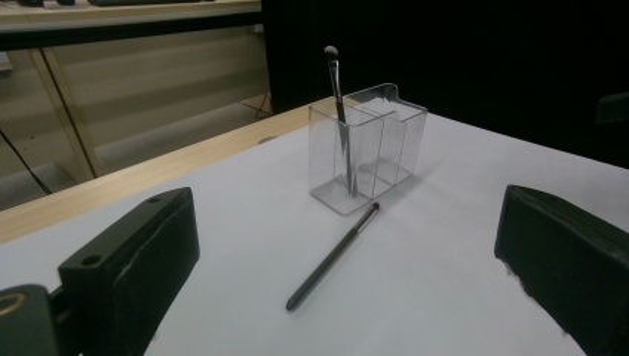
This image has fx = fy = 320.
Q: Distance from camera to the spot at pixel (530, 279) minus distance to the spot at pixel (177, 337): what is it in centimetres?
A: Around -14.1 centimetres, I think.
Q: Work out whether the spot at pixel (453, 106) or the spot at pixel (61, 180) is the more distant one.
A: The spot at pixel (61, 180), by depth.
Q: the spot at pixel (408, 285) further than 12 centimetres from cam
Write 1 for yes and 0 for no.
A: 1
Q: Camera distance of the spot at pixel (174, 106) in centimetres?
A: Depth: 148.5 centimetres.
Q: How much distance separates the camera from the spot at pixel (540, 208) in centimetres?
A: Estimated at 7.1 centimetres.
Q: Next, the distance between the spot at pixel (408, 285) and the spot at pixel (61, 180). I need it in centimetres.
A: About 161.9 centimetres, straight-line.
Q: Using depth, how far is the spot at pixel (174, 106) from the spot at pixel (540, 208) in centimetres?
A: Roughly 161.5 centimetres in a straight line.
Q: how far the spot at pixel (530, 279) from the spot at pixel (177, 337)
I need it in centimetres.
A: They're about 21.9 centimetres apart.
